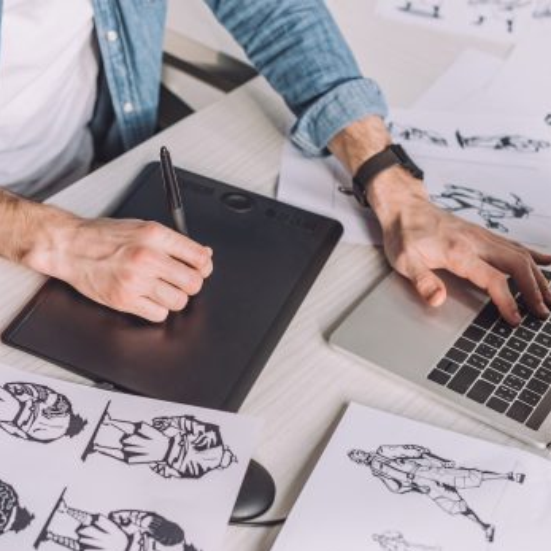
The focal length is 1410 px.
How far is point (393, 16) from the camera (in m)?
1.70
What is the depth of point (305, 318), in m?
1.30
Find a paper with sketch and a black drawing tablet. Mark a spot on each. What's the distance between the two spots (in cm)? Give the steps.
Paper with sketch: pixel (446, 184), depth ≈ 144.2 cm
Black drawing tablet: pixel (211, 318), depth ≈ 128.2 cm
Difference across the image ≈ 28.7 cm
Depth difference = 144.2 − 128.2 = 16.0 cm
Straight-line distance = √(difference across the image² + depth difference²) = √(28.7² + 16.0²) = 32.9 cm
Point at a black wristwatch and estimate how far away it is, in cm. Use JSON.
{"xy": [378, 167], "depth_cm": 140.7}
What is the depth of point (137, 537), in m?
1.12
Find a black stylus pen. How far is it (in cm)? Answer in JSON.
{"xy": [172, 192], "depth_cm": 132.8}
